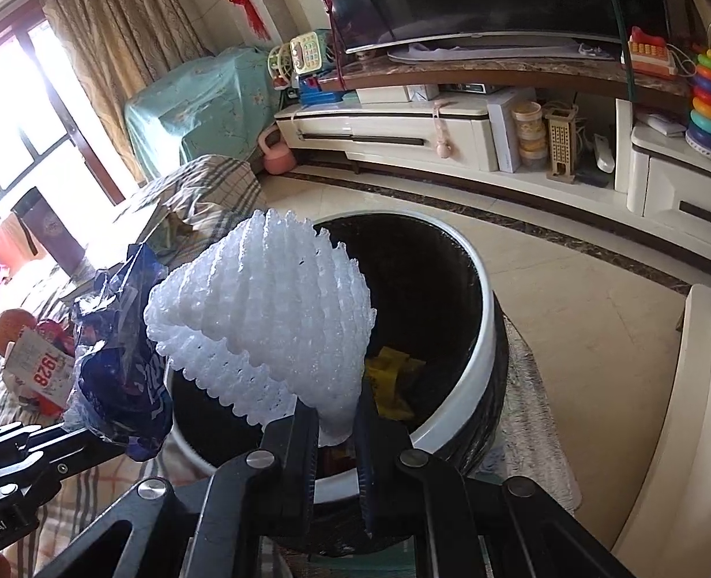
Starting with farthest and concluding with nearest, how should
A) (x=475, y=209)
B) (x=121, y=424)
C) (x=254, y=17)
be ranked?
(x=254, y=17), (x=475, y=209), (x=121, y=424)

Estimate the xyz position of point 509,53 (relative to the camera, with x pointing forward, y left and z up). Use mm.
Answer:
(767, -442, 656)

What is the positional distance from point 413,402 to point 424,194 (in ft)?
3.390

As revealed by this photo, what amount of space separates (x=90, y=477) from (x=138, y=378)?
0.524ft

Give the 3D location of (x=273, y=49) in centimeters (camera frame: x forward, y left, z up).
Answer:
(147.1, 39.1, 122.2)

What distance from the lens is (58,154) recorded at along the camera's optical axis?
2.618m

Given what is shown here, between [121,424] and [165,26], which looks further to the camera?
[165,26]

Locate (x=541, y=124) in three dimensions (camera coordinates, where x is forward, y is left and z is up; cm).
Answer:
(81.4, -52.1, 45.4)

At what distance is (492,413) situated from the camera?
0.505 ft

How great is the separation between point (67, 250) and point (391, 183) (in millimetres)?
1138

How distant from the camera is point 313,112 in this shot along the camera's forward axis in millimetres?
1407

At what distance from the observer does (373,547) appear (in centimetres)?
12.6

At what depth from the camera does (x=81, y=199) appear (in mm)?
2947

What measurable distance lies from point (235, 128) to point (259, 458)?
1847mm

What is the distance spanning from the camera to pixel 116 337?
128 mm

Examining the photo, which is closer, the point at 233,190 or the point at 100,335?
the point at 100,335

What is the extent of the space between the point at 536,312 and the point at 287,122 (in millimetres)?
1424

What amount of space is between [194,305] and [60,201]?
13.935 ft

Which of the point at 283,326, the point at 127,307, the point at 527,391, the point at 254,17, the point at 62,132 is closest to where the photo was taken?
the point at 283,326

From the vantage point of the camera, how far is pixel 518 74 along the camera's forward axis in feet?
2.348

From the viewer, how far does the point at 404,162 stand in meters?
1.236

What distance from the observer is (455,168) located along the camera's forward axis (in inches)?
42.48
